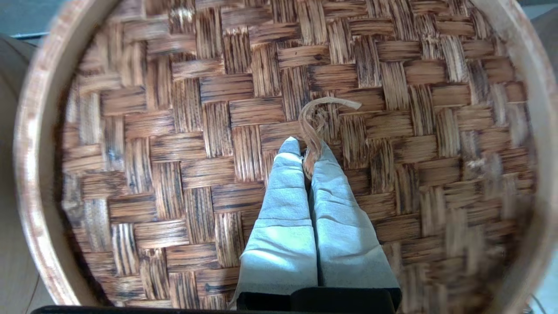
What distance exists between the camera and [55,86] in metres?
0.138

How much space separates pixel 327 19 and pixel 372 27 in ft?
0.082

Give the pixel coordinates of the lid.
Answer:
(174,131)

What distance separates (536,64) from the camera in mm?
145

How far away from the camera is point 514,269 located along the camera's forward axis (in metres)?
0.150

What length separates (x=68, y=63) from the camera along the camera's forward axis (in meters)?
0.139

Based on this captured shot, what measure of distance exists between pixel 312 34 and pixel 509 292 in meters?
0.172

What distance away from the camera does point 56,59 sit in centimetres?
13.6

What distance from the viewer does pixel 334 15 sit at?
14.7cm

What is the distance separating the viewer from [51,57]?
0.445 feet

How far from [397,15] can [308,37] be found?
0.049 meters

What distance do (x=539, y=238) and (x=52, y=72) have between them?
0.258m

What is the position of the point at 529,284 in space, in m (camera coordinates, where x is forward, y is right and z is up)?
(0.146, 0.130, -0.064)

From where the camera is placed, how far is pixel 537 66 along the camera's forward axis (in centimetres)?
14.5

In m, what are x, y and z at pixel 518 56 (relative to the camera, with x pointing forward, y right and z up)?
(0.147, 0.125, 0.054)
